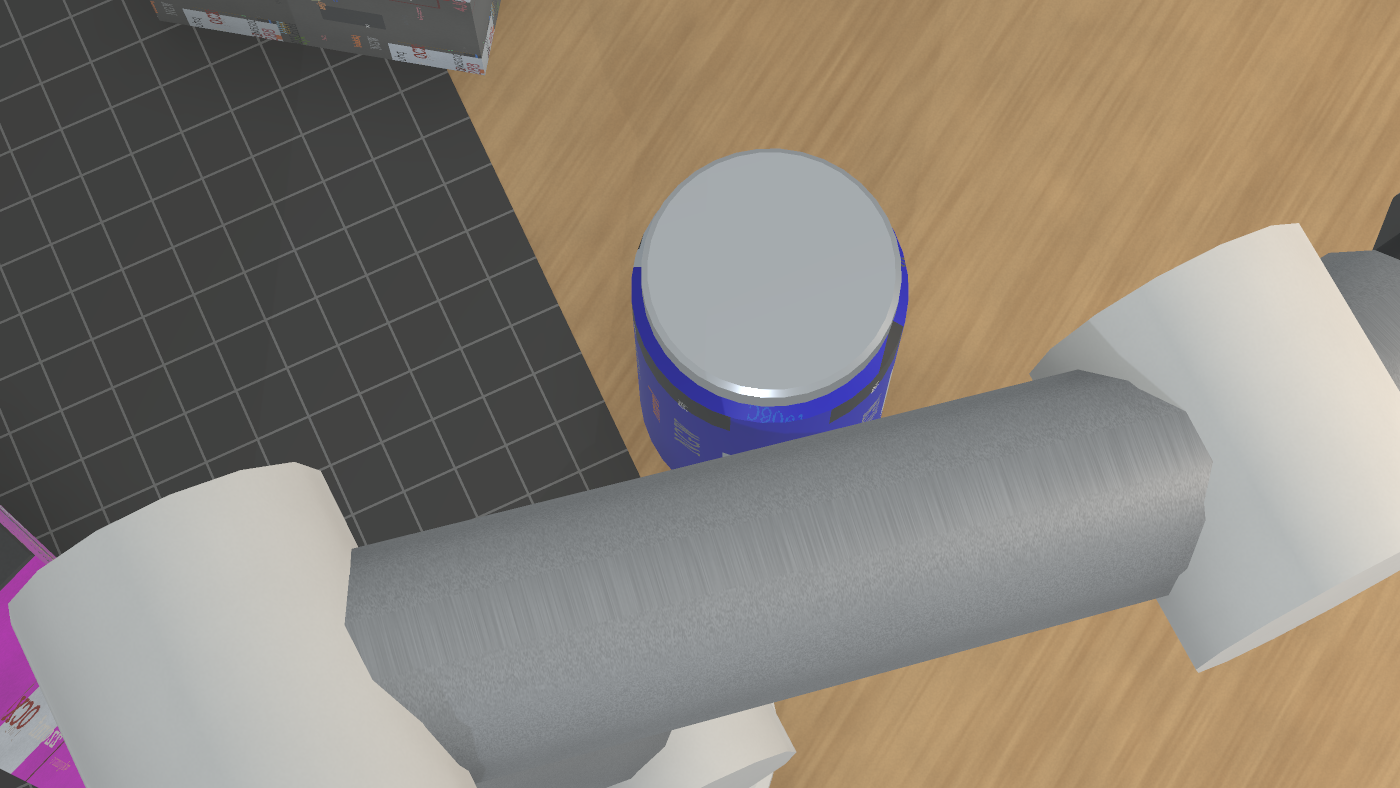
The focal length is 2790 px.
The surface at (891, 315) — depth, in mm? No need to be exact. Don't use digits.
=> eight hundred sixty-four millimetres
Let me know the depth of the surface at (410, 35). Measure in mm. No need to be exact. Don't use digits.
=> one thousand eighteen millimetres
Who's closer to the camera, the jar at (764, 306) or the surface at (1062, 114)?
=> the jar at (764, 306)
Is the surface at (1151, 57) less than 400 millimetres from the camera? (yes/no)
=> no
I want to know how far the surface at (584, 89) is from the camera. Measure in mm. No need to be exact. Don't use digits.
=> one thousand forty-five millimetres
